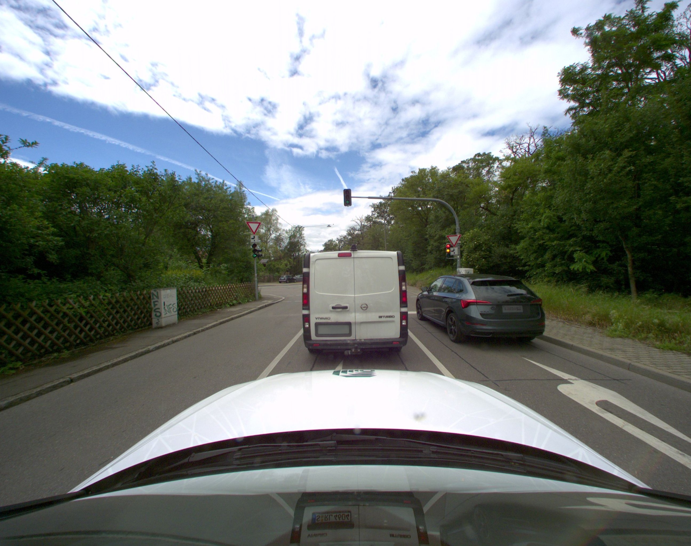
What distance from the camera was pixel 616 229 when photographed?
9724 millimetres

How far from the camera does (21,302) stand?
502 cm

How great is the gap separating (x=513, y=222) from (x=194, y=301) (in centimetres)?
1938

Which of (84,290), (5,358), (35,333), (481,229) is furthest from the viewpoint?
(481,229)

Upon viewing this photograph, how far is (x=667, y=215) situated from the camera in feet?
29.2

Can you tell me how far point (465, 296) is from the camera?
521 cm

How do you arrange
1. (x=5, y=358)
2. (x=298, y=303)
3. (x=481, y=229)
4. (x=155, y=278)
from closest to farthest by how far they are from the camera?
(x=5, y=358), (x=155, y=278), (x=298, y=303), (x=481, y=229)

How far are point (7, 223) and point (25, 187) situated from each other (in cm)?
82

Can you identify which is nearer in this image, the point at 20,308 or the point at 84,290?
the point at 20,308

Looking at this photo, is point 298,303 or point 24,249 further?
point 298,303

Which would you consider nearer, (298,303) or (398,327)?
(398,327)

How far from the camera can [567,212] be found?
11.8 metres

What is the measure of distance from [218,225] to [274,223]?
54.6 metres

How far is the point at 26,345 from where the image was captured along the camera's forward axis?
4.87 meters

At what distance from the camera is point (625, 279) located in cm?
1029

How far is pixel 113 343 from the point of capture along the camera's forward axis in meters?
6.00

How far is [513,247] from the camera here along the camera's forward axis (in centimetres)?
1588

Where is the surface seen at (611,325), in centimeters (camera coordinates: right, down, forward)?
(569, 115, 562)

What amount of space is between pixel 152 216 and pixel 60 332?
3.66 meters

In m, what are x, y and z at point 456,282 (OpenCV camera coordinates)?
(2.43, 0.26, 5.90)

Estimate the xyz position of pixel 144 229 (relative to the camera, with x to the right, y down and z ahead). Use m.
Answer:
(-6.55, -1.32, 8.23)

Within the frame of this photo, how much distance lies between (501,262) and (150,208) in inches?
751

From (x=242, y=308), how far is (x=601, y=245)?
15.6 m
